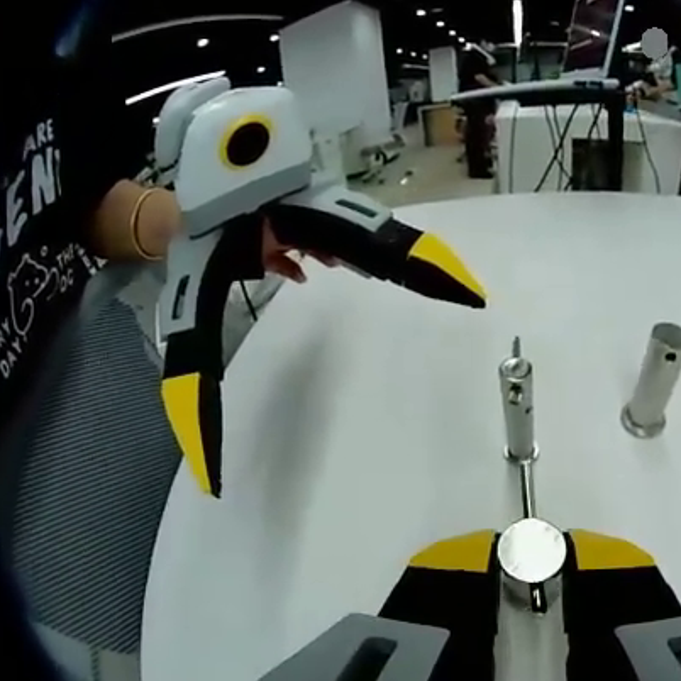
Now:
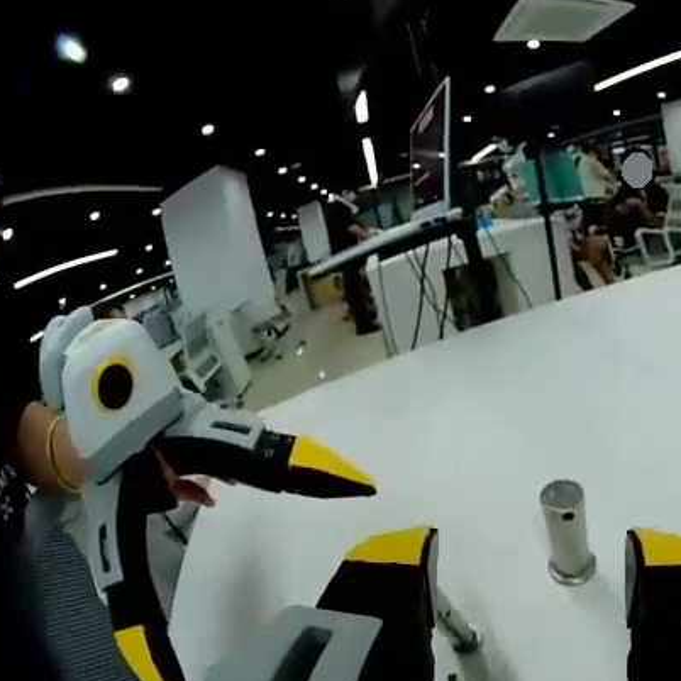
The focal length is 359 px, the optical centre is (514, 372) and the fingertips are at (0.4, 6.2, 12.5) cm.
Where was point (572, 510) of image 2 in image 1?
[676, 352]
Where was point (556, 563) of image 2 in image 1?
[631, 409]
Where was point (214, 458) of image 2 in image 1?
[327, 234]
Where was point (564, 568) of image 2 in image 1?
[637, 417]
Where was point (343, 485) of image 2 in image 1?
[454, 289]
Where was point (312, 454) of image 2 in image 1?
[434, 251]
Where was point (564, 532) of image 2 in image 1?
[656, 376]
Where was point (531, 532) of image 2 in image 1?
[613, 378]
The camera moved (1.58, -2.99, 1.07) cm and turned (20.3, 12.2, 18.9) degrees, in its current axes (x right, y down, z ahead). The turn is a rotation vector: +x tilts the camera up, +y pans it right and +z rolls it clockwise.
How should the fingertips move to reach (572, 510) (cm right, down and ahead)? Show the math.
Match in image 1: (676, 352)
Lens distortion: too large to triangulate
Estimated depth ≈ 14.2 cm
Right of the camera ≈ 2.4 cm
Down from the camera ≈ 5.8 cm
From the fingertips = (right, down, depth) - fingertips = (2.4, 5.8, 14.2) - (0.4, 6.2, 12.5) = (2.0, -0.4, 1.7) cm
Between the fingers? no
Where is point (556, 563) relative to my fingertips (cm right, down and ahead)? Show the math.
Match in image 1: (631, 409)
Lens distortion: too large to triangulate
Estimated depth ≈ 16.9 cm
Right of the camera ≈ 2.2 cm
Down from the camera ≈ 10.0 cm
From the fingertips = (right, down, depth) - fingertips = (2.2, 10.0, 16.9) - (0.4, 6.2, 12.5) = (1.8, 3.8, 4.4) cm
Between the fingers? no
